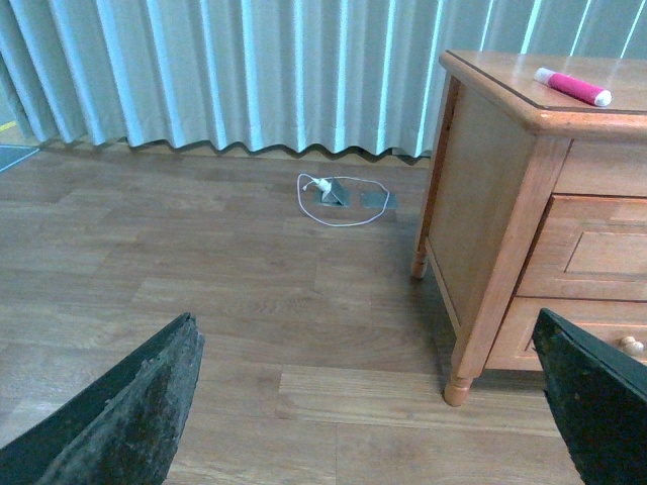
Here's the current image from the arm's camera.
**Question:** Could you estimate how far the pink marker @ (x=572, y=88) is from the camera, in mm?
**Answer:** 433

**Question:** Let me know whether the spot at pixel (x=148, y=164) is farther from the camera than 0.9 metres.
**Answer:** yes

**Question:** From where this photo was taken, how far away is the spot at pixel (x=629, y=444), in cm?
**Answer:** 7.1

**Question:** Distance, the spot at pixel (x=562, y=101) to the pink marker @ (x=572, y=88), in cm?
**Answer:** 3.6

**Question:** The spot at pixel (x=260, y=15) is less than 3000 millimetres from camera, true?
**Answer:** yes

